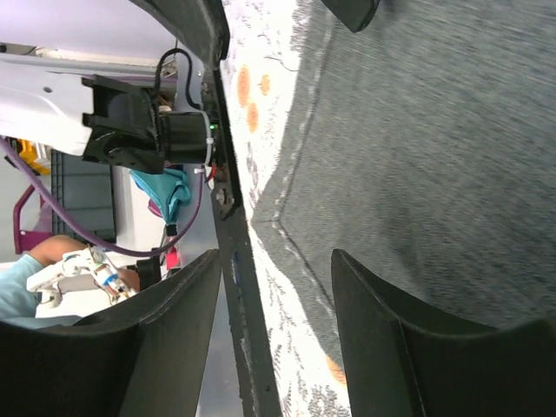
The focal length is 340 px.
Which of the two, point (48, 213) or point (136, 146), is further from the camera?
Answer:
That's point (48, 213).
distance from point (376, 195) to point (371, 182)?
Answer:
Around 7 millimeters.
Checking: how far is point (302, 222) from my camera right now?
Answer:
That's 225 millimeters.
Does point (365, 112) lie beyond 200 millimeters of the camera? Answer yes or no.
Answer:
No
Can you tell how far point (376, 195) is from the camera?
Answer:
I'd say 162 millimeters.
If you measured from the camera, would point (371, 182) or point (435, 110) be closer?
Answer:
The nearer one is point (435, 110).
What distance is there between point (365, 112) and point (302, 222)?
Answer:
I'd say 85 millimeters.
